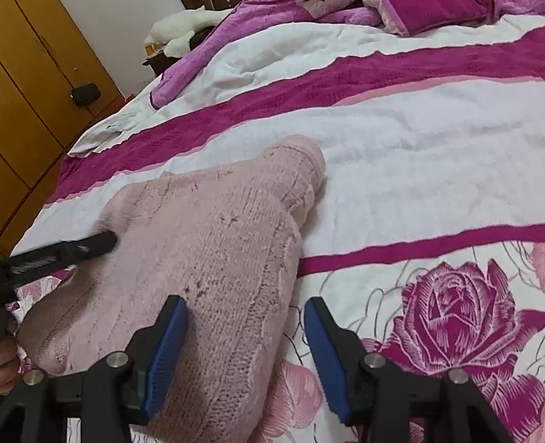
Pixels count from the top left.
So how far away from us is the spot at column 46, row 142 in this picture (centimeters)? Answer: 144.2 cm
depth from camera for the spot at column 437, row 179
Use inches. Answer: 7.9 in
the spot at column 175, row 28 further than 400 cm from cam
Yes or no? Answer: no
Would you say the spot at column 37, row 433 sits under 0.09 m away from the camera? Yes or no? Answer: yes
